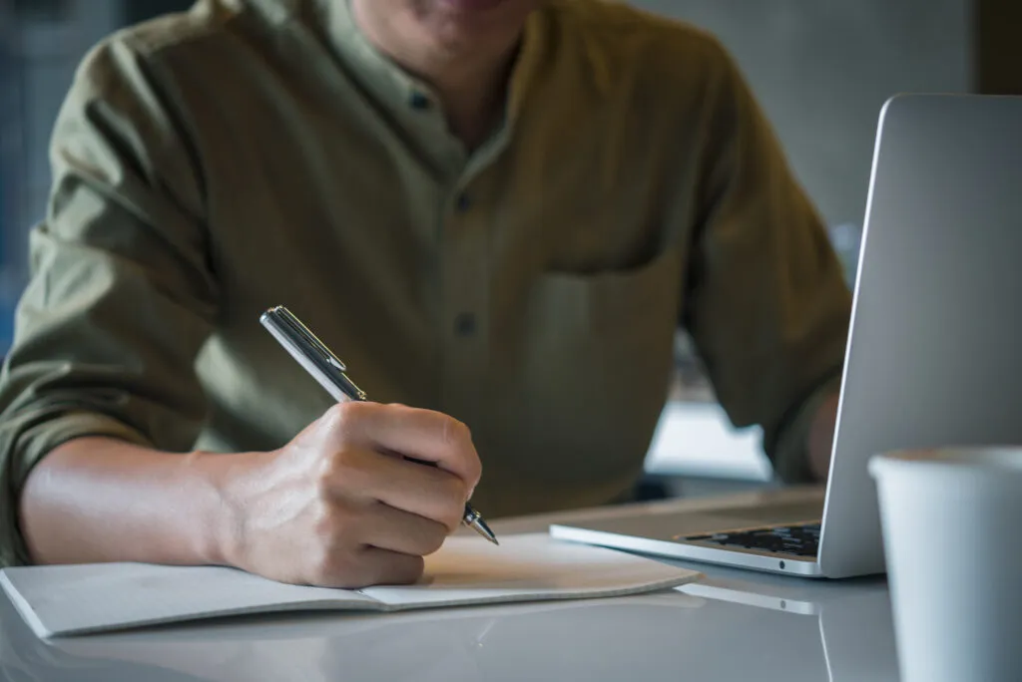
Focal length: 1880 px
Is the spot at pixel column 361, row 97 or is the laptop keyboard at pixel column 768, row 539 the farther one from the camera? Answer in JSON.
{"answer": "spot at pixel column 361, row 97"}
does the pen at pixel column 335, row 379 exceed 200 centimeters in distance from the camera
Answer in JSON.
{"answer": false}
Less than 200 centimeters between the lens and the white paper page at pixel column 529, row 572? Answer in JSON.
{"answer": true}
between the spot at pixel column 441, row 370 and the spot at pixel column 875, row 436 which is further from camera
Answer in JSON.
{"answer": "spot at pixel column 441, row 370"}
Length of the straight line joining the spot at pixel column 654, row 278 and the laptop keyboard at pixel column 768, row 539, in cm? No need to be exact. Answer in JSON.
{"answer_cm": 44}
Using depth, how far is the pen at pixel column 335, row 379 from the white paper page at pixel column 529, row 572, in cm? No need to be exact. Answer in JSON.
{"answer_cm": 13}
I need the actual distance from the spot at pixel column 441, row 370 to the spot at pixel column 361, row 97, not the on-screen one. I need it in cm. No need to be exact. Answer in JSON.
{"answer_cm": 19}
